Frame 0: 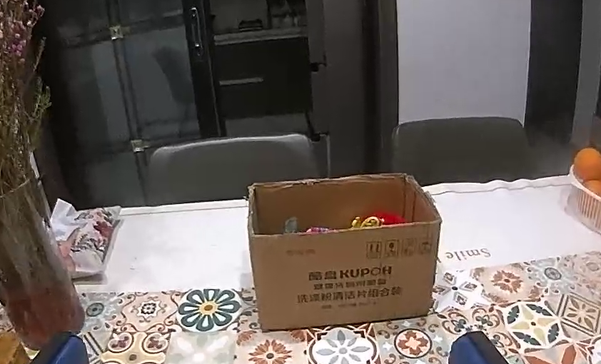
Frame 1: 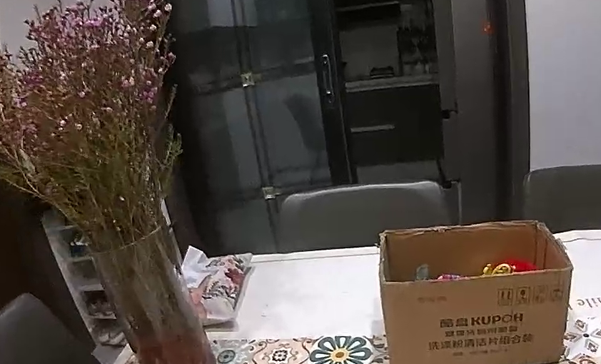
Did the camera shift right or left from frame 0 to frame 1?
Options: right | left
left
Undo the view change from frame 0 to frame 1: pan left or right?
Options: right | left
right
